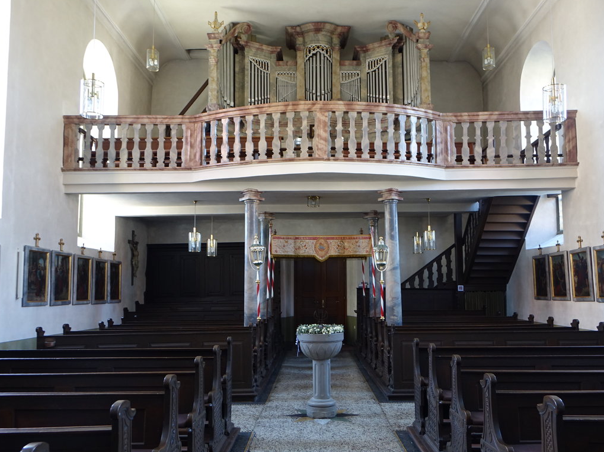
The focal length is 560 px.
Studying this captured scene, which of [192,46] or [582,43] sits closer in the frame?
[582,43]

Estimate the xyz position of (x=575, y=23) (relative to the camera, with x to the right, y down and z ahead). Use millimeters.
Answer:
(5077, -3758, 10392)

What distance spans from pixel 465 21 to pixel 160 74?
28.5ft

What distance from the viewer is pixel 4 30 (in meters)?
8.91

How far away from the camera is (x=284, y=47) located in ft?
52.8

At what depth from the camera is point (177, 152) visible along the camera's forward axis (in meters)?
11.3

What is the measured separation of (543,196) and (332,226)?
6.39 metres

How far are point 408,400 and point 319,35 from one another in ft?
32.1

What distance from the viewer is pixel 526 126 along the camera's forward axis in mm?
10708

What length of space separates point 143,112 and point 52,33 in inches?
214

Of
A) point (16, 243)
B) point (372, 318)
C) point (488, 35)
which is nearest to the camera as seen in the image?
point (16, 243)

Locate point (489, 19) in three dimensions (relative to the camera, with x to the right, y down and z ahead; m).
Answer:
(4.68, -5.15, 14.03)

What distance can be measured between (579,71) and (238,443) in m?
8.80

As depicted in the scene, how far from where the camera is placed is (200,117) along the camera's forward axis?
10.9 m

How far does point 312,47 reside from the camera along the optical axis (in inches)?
578

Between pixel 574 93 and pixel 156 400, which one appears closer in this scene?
pixel 156 400

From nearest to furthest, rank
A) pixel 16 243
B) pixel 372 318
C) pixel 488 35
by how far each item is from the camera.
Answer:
pixel 16 243
pixel 372 318
pixel 488 35

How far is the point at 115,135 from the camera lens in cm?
1243

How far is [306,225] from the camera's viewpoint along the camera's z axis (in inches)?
676

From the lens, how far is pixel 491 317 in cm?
1157

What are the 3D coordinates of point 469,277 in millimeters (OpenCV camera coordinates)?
(4329, 1344, 14415)

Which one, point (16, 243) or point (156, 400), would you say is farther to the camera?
point (16, 243)

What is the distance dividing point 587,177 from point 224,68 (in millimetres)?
8937
